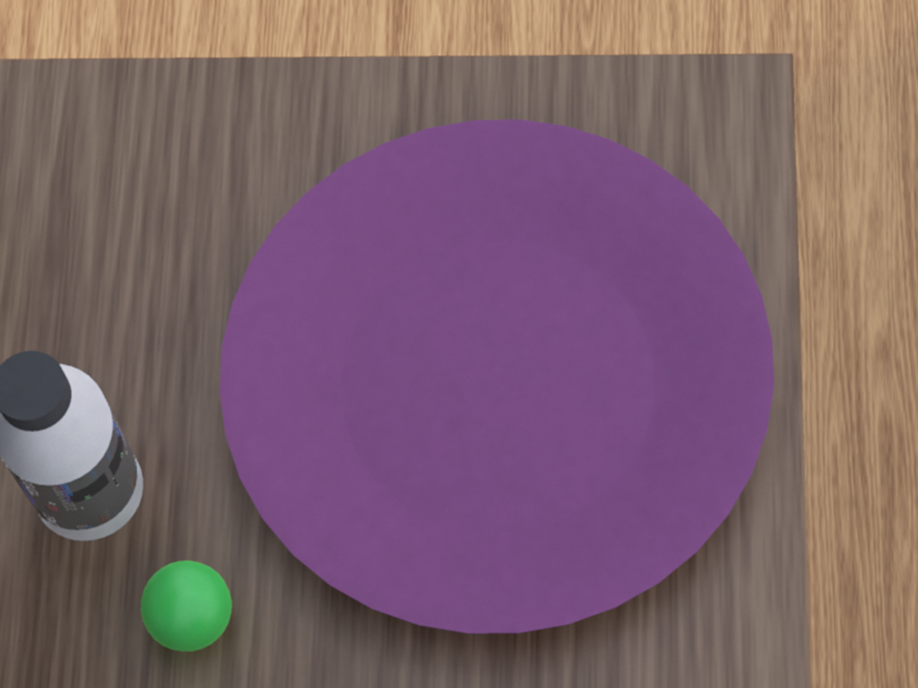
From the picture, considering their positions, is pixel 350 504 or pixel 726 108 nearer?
pixel 350 504

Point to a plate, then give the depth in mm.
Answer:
(497, 376), 1147 mm

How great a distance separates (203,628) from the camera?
1083mm

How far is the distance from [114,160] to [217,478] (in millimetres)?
169

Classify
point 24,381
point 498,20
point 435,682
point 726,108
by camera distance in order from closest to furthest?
point 24,381, point 435,682, point 726,108, point 498,20

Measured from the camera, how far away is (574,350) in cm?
114.9

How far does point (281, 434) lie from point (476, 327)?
10.2cm

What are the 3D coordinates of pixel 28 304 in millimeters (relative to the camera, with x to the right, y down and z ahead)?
(-198, -18, 1179)

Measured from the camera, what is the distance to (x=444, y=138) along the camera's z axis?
117.3 cm

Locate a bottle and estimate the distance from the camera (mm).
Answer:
(65,448), 1046 mm

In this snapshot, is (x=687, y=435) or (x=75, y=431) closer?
(x=75, y=431)

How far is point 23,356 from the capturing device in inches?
40.66

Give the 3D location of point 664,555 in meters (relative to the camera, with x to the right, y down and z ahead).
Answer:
(0.088, 0.090, 1.091)

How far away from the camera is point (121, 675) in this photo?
1.11 m

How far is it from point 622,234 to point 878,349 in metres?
0.99

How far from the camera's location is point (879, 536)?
2.05m

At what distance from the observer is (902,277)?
7.005 ft

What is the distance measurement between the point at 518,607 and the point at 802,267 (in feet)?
3.62

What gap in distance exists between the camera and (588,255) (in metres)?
1.17
